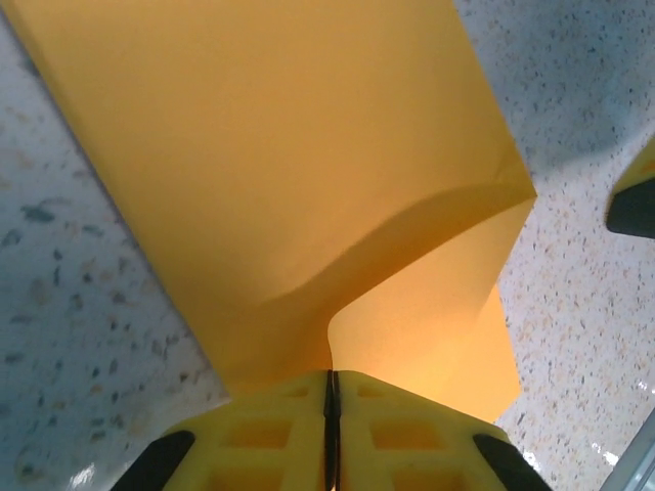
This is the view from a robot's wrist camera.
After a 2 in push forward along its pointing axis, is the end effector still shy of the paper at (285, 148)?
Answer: no
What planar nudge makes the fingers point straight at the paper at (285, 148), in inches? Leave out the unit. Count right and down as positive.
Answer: [-0.5, -2.0]
